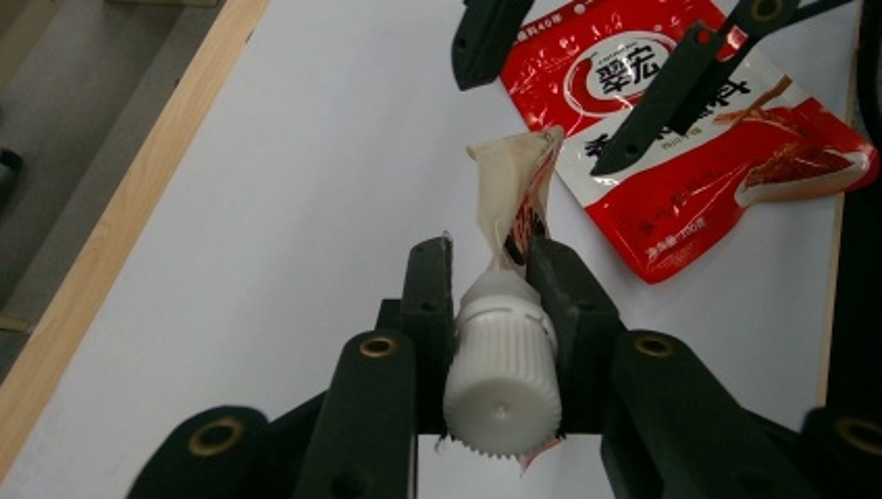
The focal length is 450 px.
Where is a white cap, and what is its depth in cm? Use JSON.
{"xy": [500, 394], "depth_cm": 7.5}
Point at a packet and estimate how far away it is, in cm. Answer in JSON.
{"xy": [766, 150], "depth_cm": 25.5}
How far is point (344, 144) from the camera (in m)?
0.37
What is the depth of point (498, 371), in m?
0.07
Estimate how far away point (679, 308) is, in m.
0.26
